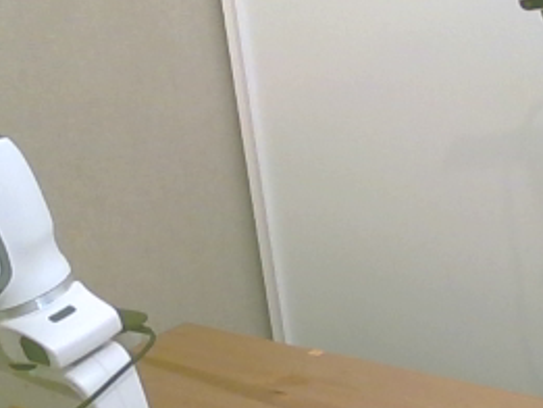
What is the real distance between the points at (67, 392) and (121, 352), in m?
0.063
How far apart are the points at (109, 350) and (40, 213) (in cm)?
12.3
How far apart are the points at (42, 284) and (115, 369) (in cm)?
9.0
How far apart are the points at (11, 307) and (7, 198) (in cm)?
8.6
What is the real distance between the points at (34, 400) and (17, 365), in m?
0.059
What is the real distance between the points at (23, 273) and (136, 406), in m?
0.138
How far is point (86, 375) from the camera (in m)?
0.633
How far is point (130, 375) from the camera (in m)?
0.656
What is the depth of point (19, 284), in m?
0.646
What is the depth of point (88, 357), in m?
0.644
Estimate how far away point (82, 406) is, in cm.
66.7
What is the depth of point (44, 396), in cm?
71.2
